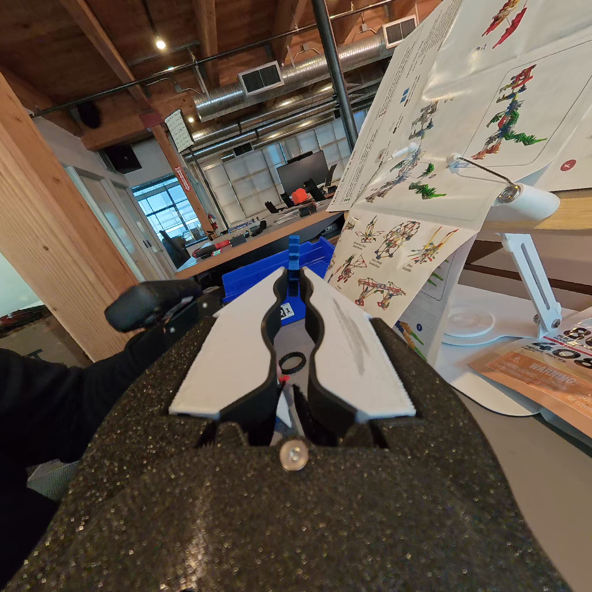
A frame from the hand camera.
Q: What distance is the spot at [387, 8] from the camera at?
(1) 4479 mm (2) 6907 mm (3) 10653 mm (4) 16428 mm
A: 1
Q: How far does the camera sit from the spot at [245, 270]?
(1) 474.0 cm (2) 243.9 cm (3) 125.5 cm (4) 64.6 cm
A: 4
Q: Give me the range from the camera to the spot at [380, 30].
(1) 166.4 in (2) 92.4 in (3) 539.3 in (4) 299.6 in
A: 1
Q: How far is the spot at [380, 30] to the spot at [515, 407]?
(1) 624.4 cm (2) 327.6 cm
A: 1
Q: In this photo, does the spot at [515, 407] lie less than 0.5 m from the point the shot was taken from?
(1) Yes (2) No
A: 1
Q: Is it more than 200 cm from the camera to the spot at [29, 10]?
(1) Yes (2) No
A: 1
